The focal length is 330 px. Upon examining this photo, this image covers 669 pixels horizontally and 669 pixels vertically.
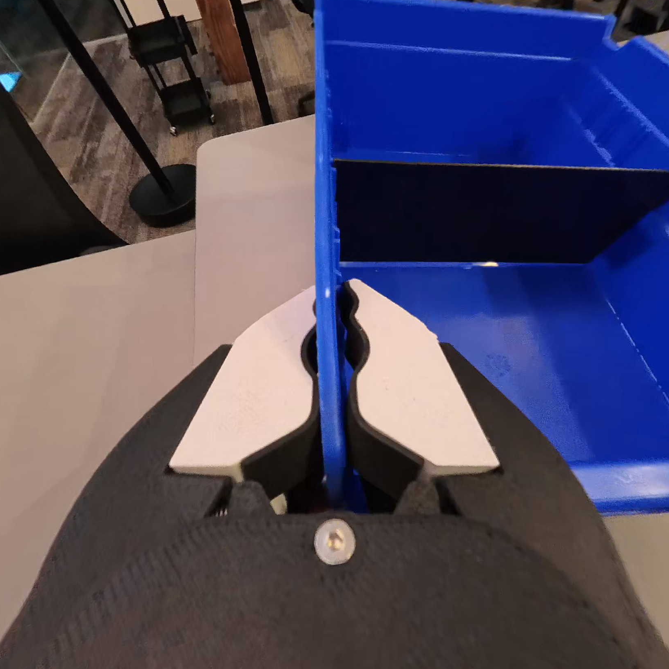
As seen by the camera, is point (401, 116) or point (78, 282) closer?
point (401, 116)

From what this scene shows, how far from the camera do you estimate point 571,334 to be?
7.96 inches

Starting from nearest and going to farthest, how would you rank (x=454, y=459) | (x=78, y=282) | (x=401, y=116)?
(x=454, y=459) → (x=401, y=116) → (x=78, y=282)

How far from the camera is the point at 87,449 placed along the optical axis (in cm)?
36.5

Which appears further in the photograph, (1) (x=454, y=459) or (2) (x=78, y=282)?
(2) (x=78, y=282)

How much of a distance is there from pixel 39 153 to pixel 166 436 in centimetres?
76.3

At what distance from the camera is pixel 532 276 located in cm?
22.0

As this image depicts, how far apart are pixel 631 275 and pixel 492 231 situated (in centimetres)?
9.1

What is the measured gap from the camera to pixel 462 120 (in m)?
0.259

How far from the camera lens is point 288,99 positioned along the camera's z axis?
1.949 m

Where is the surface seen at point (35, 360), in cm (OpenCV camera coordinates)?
(-38.2, 3.1, 42.5)

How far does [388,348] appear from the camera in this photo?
0.303ft

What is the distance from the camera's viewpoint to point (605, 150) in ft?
0.697

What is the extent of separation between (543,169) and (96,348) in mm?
499

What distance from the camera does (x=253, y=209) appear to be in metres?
0.332

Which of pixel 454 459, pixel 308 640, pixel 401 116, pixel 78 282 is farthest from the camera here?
pixel 78 282

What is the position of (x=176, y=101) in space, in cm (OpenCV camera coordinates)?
(-95.0, -140.9, 189.2)

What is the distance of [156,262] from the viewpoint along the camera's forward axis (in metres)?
0.480

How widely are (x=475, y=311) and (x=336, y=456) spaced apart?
160 mm

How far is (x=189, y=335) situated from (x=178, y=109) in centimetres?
206.6

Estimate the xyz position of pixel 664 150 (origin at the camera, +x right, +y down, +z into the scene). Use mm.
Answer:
(187, -105, 178)

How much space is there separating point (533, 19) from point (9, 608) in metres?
0.622
